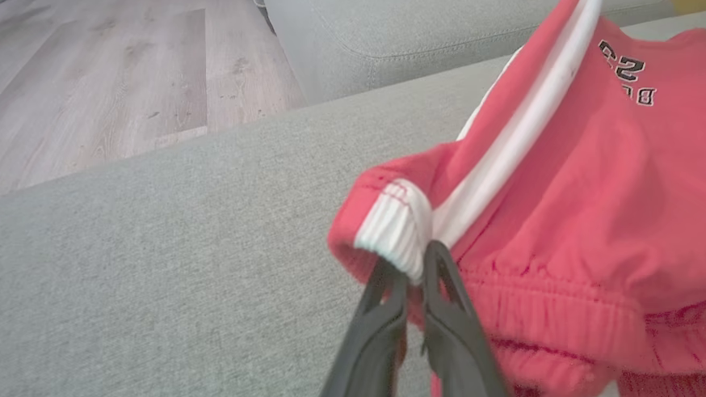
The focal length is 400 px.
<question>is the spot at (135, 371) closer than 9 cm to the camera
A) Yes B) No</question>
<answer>B)</answer>
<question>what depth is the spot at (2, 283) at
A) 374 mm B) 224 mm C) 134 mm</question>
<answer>B)</answer>
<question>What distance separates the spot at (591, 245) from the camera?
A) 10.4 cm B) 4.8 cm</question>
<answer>A)</answer>
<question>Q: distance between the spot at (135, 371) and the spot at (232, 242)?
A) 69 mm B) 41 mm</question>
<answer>A)</answer>
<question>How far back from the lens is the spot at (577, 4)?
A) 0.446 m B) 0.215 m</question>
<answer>B)</answer>
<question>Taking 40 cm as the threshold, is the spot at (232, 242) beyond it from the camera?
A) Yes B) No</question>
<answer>B)</answer>
